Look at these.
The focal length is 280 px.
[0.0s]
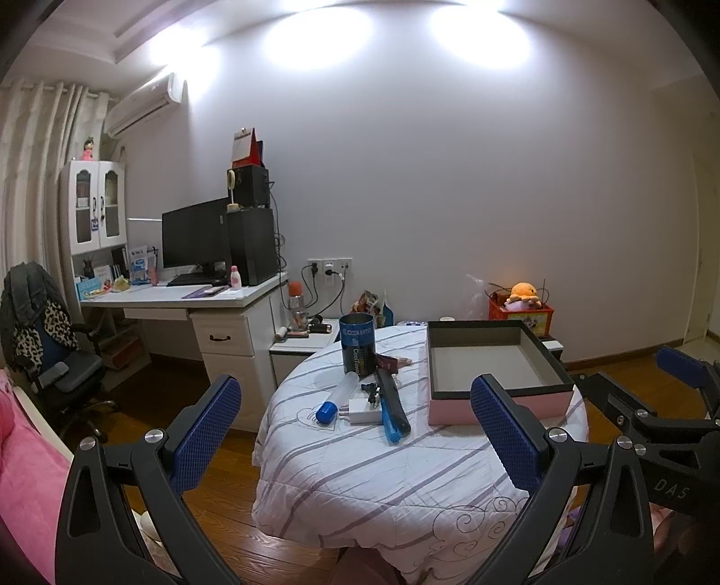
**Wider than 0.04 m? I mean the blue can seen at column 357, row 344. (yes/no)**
yes

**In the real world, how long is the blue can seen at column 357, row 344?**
0.127 m

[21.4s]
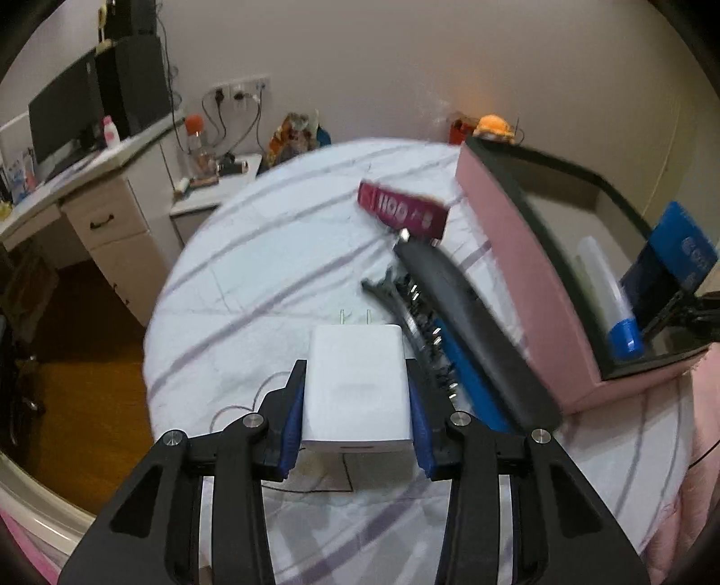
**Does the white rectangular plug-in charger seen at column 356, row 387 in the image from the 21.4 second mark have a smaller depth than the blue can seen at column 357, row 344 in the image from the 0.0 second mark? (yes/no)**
yes

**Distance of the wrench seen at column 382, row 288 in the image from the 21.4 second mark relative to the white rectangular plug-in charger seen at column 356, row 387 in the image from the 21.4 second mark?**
0.083 m

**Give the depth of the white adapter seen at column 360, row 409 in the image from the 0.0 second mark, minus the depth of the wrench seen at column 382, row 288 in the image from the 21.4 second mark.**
0.225 m

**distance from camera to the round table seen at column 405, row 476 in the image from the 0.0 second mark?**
0.278 m

